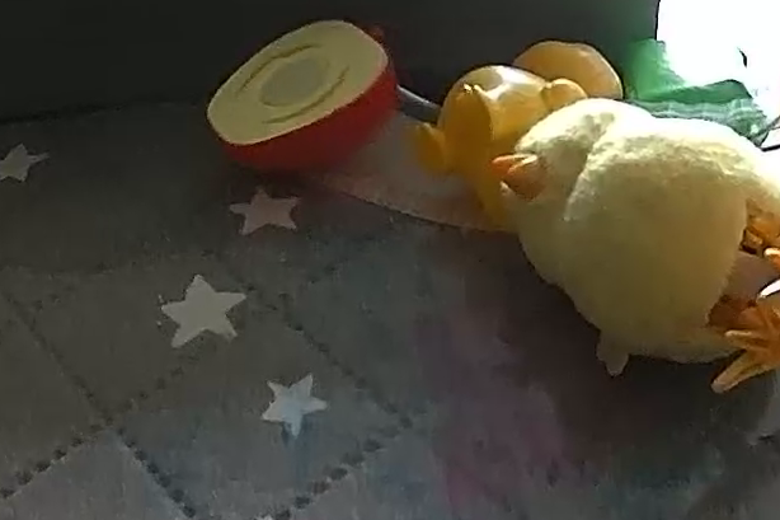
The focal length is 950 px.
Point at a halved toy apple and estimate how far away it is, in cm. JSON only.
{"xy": [302, 98], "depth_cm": 27.0}
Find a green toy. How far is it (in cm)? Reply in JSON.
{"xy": [687, 85], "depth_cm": 26.3}
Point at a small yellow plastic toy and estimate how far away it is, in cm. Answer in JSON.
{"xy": [497, 111], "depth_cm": 23.7}
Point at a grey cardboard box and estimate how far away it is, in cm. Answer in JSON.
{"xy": [287, 9], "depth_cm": 30.0}
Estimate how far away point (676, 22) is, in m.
0.352
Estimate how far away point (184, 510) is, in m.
0.206
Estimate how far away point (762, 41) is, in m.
0.339
